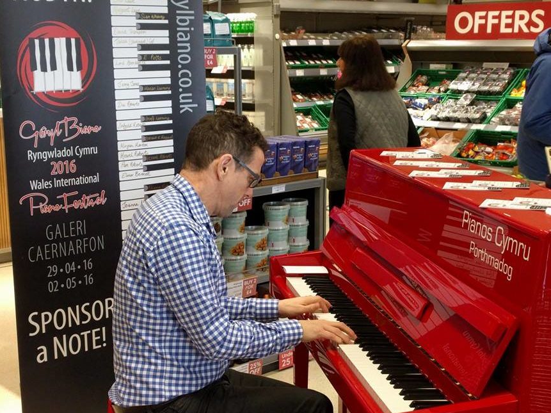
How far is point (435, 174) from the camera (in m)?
2.365
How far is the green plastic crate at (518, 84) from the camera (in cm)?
571.5
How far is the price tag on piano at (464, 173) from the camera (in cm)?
243.0
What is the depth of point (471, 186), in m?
2.162
